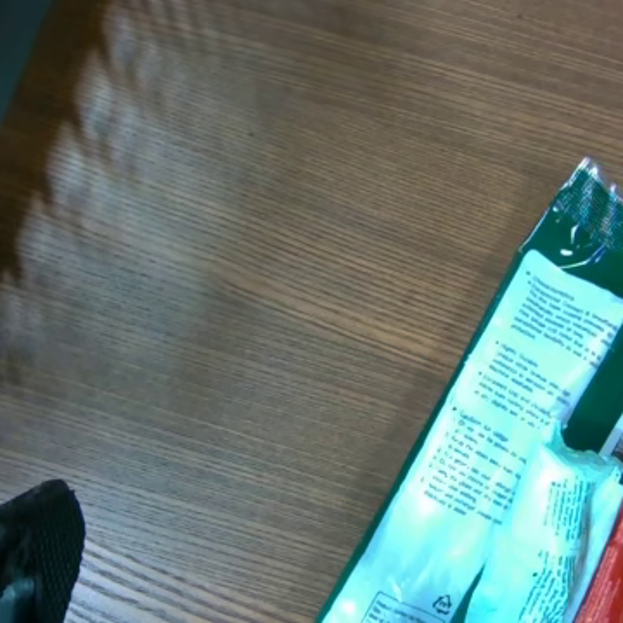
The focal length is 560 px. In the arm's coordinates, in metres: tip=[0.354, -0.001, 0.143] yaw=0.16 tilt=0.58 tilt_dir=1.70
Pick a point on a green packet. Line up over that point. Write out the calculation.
Green packet: pixel (618, 291)
Going straight down, the gripper lands at: (368, 433)
Error right in the image ≈ 0.109 m
Error up in the image ≈ 0.064 m
Image right, in the arm's axes = (cos(yaw), sin(yaw)) = (cos(0.16), sin(0.16)) = (0.987, 0.159)
Image up, in the arm's axes = (-sin(yaw), cos(yaw)) = (-0.159, 0.987)
Move = error right × image right + error up × image up = 0.109 × (0.987, 0.159) + 0.064 × (-0.159, 0.987) = (0.097, 0.080) m
Goal = tip + move = (0.354, -0.001) + (0.097, 0.080) = (0.451, 0.079) m
Distance to move = √(0.097² + 0.080²) = 0.126 m
Lined up before the move (within 0.02 m)? 0.126 ≥ 0.02, so no
